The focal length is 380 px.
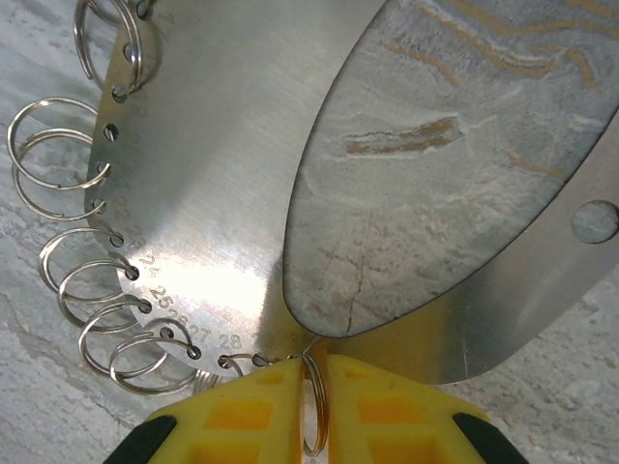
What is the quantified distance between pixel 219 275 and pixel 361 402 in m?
0.049

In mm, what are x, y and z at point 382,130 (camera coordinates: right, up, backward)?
(16, 22, -82)

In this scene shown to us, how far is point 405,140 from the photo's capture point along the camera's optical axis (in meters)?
0.082

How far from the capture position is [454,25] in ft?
0.245

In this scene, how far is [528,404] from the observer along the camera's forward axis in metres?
0.089

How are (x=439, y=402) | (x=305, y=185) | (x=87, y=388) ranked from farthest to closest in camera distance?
(x=87, y=388)
(x=305, y=185)
(x=439, y=402)

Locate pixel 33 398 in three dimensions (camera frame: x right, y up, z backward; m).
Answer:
(-0.093, -0.056, -0.125)

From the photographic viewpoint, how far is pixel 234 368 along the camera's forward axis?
10.4cm

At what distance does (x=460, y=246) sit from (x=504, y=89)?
3.4 cm

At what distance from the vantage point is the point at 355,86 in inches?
3.20

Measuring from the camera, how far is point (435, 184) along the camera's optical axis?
82mm

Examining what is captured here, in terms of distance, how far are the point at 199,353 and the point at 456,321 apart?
69mm

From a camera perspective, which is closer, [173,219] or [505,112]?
[505,112]

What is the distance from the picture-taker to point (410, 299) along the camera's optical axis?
3.51 inches

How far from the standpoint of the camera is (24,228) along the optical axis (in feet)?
0.360

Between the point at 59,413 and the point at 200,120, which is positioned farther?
the point at 59,413

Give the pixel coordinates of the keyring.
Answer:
(213, 174)

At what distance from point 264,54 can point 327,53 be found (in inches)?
0.56
